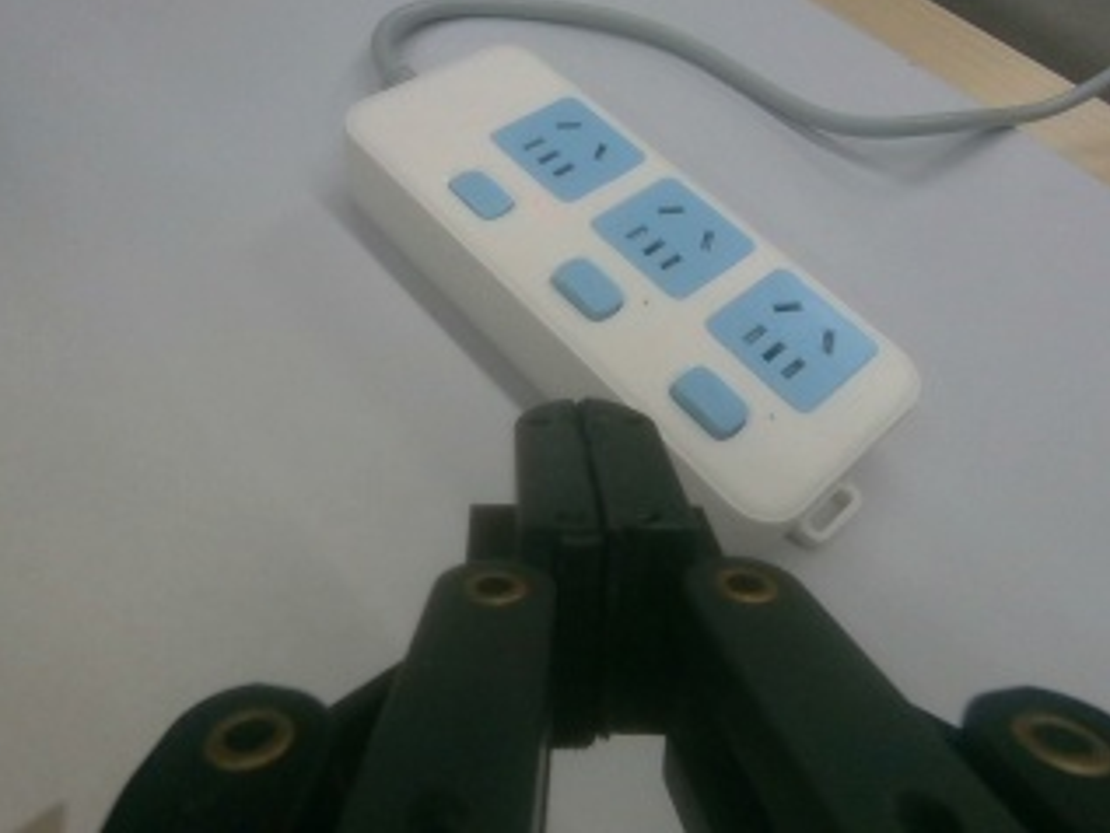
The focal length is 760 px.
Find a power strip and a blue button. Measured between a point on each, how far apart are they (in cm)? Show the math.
Power strip: pixel (639, 299), depth ≈ 19.5 cm
Blue button: pixel (705, 393), depth ≈ 17.9 cm
Offset in the image plane ≈ 2.8 cm
Depth offset = 19.5 - 17.9 = 1.6 cm
Total distance = √(offset in the image plane² + depth offset²) = √(2.8² + 1.6²) = 3.2 cm
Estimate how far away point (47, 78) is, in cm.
25.4
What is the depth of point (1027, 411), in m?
0.229
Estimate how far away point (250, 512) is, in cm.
18.6
